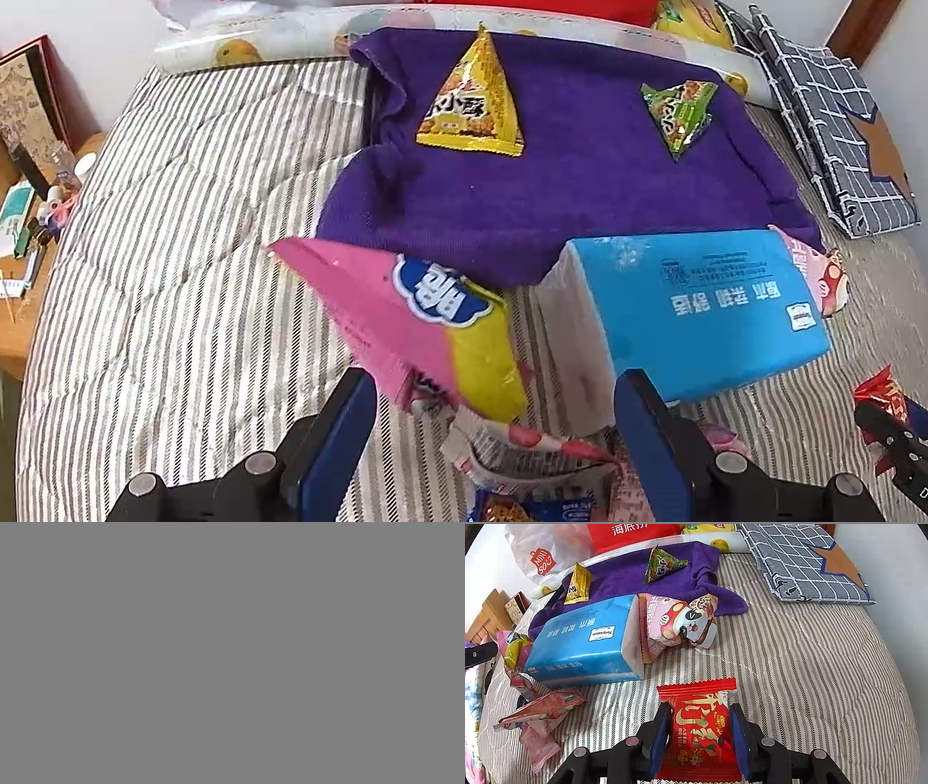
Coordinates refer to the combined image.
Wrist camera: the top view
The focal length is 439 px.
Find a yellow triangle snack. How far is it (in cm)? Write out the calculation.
Position in the image: (474, 102)
Edge pixels: (444, 81), (519, 122)
Apparent size = sqrt((519 - 444)^2 + (122 - 81)^2) = 85 px
Real size: about 5.8 cm
Depth = focal length * real size / apparent size = 439 * 5.8 / 85 = 30.0 cm
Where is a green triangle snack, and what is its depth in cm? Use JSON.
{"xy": [679, 111], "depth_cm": 31.9}
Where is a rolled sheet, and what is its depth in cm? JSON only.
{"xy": [274, 33], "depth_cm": 29.1}
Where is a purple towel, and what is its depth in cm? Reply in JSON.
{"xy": [573, 190], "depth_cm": 29.3}
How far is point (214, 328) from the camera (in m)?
0.202
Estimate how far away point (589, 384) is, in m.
0.191
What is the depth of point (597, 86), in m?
0.365
